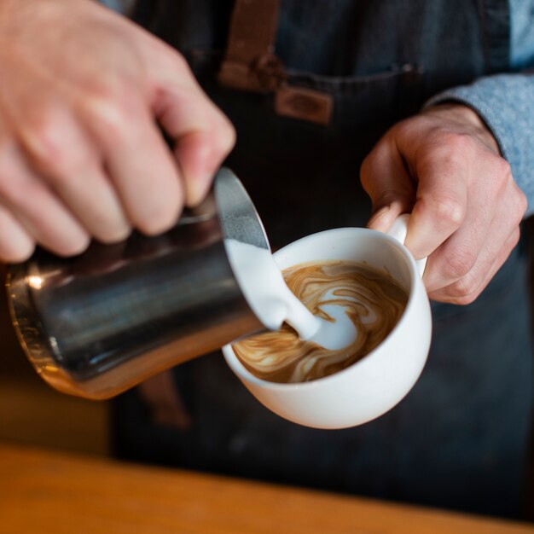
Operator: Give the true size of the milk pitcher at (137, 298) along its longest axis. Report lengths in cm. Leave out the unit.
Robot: 10.9
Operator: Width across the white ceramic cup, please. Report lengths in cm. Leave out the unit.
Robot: 9.9
